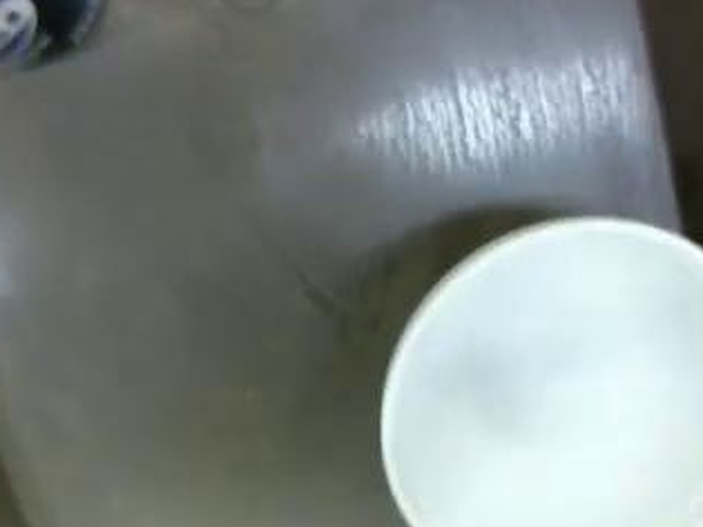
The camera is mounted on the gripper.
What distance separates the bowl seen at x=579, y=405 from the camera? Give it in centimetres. Close to 24.6 cm.
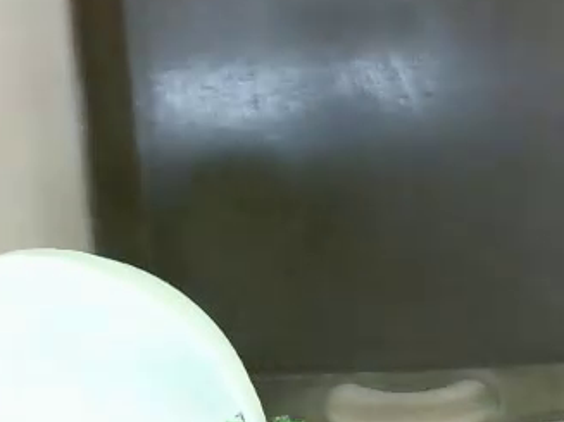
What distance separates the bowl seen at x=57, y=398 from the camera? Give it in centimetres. Close to 15.6 cm.
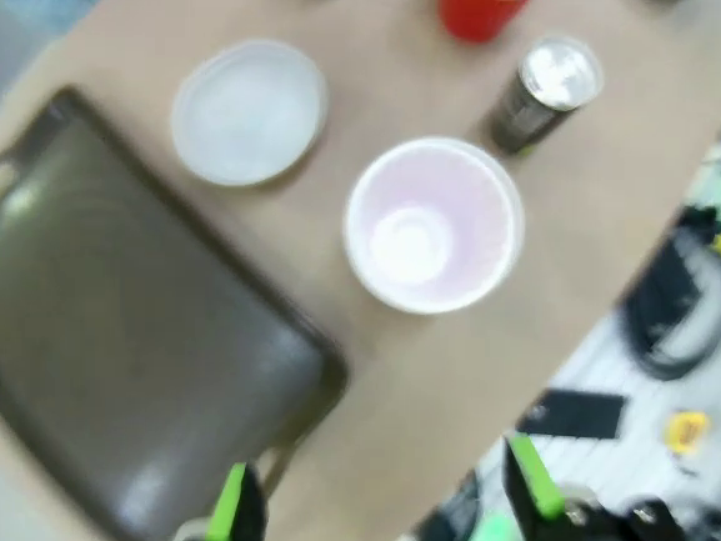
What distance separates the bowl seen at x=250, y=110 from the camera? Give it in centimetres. Close to 35.8 cm.
